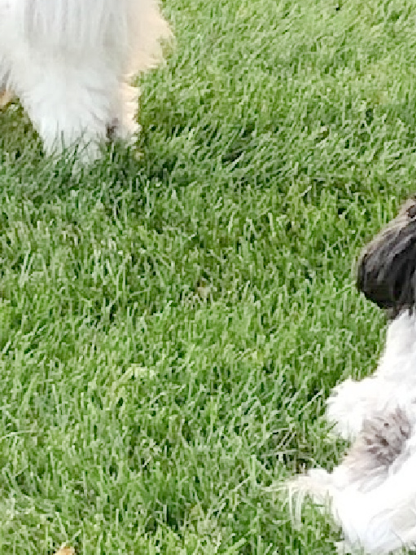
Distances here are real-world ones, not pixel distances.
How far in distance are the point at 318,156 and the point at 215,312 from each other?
135 centimetres

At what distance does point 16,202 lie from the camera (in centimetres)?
465

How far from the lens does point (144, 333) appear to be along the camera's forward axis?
377 cm

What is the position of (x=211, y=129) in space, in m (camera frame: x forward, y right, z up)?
(5.23, 0.01, 0.62)

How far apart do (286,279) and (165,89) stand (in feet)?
5.76

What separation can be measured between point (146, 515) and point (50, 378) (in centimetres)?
72

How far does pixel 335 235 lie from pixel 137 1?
47.8 inches

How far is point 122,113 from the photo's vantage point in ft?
16.5

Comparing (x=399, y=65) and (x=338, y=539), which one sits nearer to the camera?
(x=338, y=539)

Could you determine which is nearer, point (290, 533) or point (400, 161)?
point (290, 533)

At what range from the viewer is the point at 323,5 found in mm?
6612

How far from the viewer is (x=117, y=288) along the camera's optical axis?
4.05 m

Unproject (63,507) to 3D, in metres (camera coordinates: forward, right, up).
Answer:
(3.03, -0.37, -0.58)

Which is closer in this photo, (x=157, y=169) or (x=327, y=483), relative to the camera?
(x=327, y=483)

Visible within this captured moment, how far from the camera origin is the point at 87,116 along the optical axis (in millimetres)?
4854

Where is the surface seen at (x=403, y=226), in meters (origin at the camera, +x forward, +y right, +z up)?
(3.15, 0.50, 0.13)

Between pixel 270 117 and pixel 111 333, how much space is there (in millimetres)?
1824

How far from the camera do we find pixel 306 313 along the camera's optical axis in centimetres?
385

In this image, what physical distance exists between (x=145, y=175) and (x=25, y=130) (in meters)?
0.71

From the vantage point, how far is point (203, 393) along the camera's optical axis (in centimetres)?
348

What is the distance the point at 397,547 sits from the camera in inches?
109

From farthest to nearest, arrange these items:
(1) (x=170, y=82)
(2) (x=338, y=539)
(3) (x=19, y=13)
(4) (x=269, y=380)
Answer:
1. (1) (x=170, y=82)
2. (3) (x=19, y=13)
3. (4) (x=269, y=380)
4. (2) (x=338, y=539)

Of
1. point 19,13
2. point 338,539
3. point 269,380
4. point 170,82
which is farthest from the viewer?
point 170,82
